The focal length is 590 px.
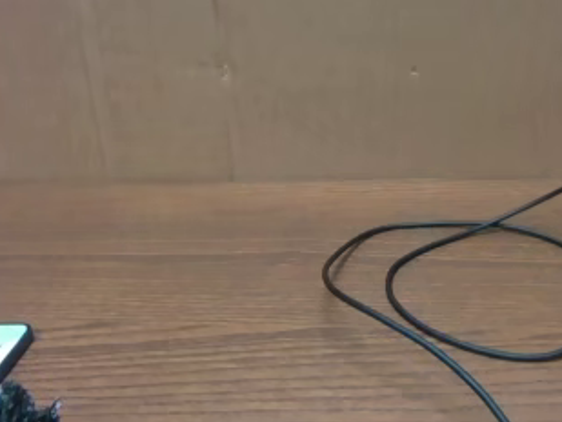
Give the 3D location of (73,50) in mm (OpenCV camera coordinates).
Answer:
(-212, -166, 628)

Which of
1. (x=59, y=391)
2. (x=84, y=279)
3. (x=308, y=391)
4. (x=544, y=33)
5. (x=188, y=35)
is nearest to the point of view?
(x=308, y=391)

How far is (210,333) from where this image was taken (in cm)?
41.6

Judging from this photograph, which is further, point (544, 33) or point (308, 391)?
point (544, 33)

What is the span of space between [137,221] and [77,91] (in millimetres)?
167

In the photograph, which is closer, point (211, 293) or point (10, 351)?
point (10, 351)

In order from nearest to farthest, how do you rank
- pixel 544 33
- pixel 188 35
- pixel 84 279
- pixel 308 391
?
pixel 308 391 < pixel 84 279 < pixel 544 33 < pixel 188 35

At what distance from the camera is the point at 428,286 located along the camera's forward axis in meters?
0.441

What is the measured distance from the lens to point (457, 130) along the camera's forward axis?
0.590 metres

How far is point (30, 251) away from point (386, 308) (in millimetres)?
327

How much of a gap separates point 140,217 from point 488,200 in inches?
13.35

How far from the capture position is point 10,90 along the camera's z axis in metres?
0.661

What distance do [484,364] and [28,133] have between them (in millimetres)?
549

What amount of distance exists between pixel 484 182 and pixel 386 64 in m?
0.159

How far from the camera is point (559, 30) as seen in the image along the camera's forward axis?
53.1 centimetres

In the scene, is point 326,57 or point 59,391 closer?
point 59,391

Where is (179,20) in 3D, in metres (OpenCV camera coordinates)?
(-0.099, -0.189, 0.595)

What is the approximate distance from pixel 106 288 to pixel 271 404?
196 millimetres

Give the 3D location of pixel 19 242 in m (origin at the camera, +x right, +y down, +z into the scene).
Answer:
(-0.238, 0.029, 0.567)

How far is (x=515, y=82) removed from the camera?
1.835ft

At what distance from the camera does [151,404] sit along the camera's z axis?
360mm

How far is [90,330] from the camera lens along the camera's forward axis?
435 mm

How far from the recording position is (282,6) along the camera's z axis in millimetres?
570
